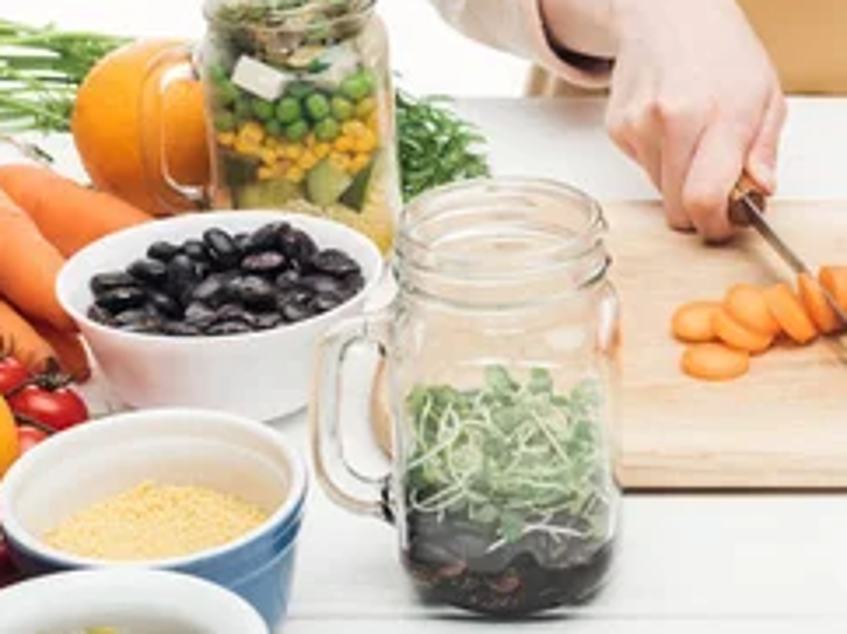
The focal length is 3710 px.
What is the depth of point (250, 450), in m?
1.25
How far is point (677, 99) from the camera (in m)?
1.51
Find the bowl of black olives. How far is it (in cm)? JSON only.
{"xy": [218, 306], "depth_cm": 135.1}
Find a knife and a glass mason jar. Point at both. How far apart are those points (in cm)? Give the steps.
Knife: at (789, 257), depth ≈ 144.8 cm
Glass mason jar: at (491, 397), depth ≈ 122.5 cm
Difference in the image plane ≈ 10.8 cm
Depth difference = 144.8 - 122.5 = 22.3 cm
Total distance = sqrt(difference in the image plane^2 + depth difference^2) = sqrt(10.8^2 + 22.3^2) = 24.8 cm
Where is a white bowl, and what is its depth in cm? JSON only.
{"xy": [211, 359], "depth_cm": 133.5}
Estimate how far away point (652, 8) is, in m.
1.58
